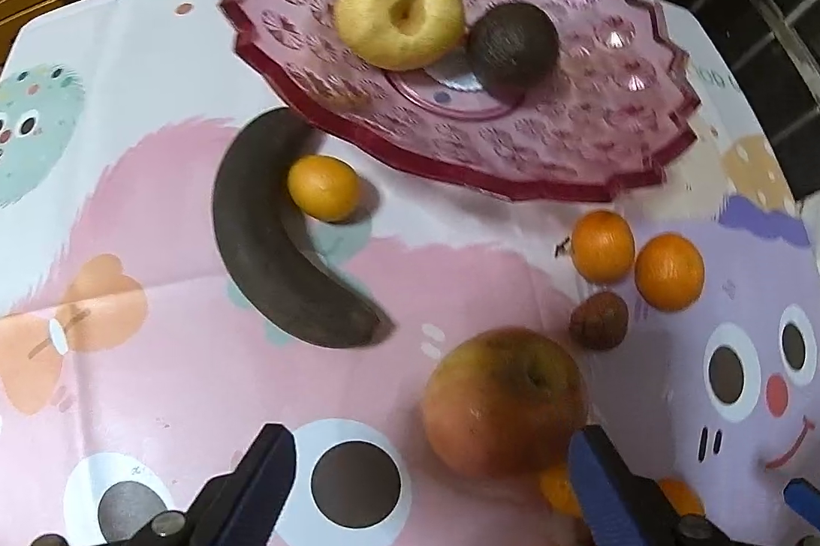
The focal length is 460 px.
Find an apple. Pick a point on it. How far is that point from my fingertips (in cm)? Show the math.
Where the fingertips would meet: pixel (426, 434), depth ≈ 13.1 cm
Apple: pixel (506, 400), depth ≈ 16.9 cm
Forward = object depth - fingertip depth = 16.9 - 13.1 = 3.8 cm
Right of the fingertips ≈ 3.0 cm
Down from the fingertips ≈ -0.3 cm
Distance = √(forward² + right² + down²) = √(3.8² + 3.0² + (-0.3)²) = 4.9 cm
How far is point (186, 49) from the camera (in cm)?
23.3
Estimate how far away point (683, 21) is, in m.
0.369
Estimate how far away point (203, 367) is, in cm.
19.8
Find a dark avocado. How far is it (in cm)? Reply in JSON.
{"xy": [514, 37], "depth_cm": 22.7}
